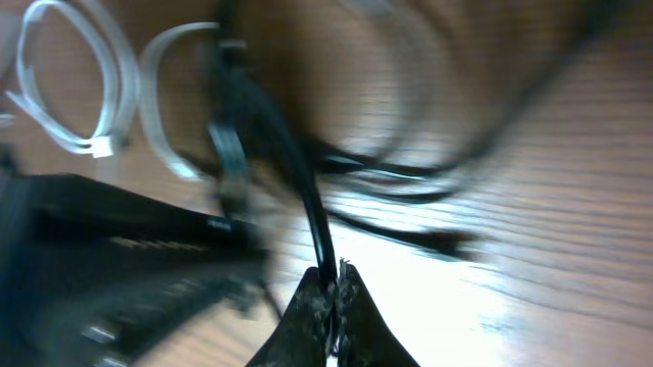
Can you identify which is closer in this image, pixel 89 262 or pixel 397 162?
pixel 89 262

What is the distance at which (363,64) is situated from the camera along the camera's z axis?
151 millimetres

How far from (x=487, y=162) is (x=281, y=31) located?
0.11m

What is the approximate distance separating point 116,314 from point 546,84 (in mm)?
168

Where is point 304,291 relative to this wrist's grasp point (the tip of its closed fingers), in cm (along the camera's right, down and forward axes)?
(-0.5, -0.7, -1.0)

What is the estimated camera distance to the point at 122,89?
0.698 feet

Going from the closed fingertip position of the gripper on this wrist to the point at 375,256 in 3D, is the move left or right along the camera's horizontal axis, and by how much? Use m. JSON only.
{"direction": "right", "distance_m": 0.028}

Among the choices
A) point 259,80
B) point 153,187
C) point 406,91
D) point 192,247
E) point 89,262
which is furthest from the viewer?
point 153,187

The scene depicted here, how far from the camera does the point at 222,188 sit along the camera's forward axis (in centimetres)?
20.1

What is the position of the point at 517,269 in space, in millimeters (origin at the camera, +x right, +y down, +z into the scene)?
(87, 39, 148)

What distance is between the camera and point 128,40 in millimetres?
201

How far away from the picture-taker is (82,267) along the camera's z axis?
95mm

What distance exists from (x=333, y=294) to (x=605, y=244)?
120 mm

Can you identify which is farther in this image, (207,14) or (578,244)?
(207,14)

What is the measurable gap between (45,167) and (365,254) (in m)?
0.27

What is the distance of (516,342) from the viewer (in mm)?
156

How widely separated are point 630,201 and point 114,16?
278 mm

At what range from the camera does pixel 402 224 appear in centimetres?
16.3

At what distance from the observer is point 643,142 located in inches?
4.71

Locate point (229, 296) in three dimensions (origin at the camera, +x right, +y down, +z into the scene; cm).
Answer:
(-4.1, 5.0, 14.4)

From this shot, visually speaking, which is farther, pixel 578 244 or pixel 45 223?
pixel 578 244

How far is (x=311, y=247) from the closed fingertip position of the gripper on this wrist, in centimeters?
9.3

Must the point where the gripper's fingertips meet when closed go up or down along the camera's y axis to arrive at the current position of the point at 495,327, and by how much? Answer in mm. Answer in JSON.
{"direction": "down", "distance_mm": 35}

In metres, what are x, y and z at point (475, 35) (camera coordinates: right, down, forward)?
(0.061, -0.059, 0.131)

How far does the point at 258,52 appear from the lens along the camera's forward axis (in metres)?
0.17

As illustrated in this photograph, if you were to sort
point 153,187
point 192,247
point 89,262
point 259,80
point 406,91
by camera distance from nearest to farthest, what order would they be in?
point 89,262 → point 192,247 → point 406,91 → point 259,80 → point 153,187

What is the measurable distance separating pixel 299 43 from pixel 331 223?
9.3 cm
